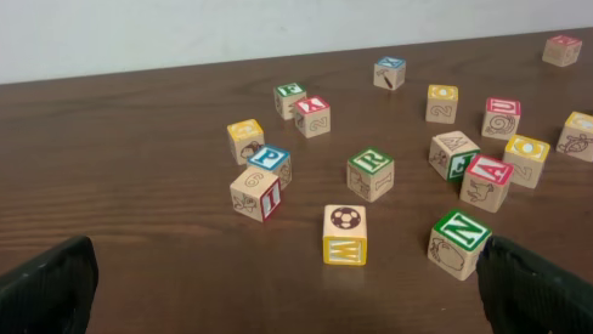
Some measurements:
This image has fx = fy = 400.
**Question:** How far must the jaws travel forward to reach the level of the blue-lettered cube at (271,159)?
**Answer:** About 0.225 metres along the axis.

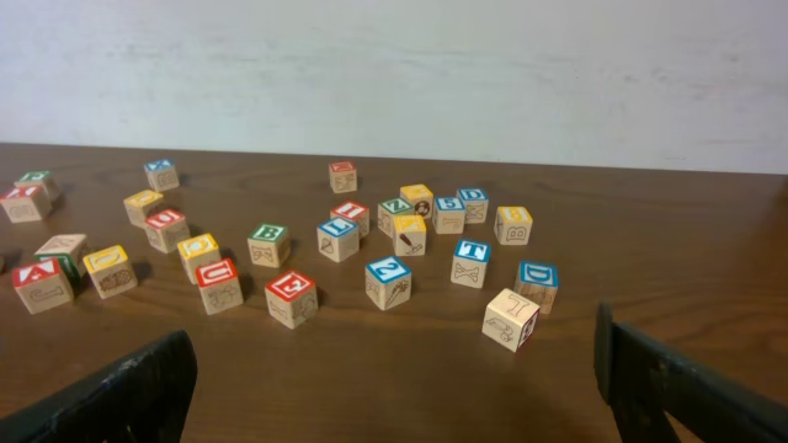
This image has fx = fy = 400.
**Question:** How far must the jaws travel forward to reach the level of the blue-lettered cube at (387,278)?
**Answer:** About 0.206 metres along the axis.

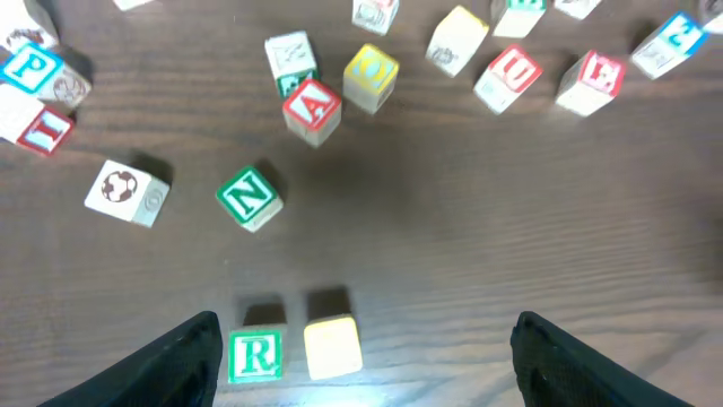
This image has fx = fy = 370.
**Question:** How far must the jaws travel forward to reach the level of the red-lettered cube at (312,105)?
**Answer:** About 0.178 metres along the axis.

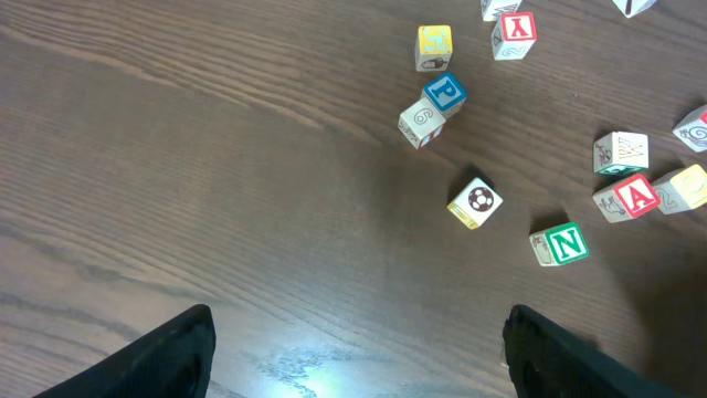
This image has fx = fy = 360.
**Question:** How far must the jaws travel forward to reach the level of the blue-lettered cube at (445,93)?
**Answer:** About 0.262 metres along the axis.

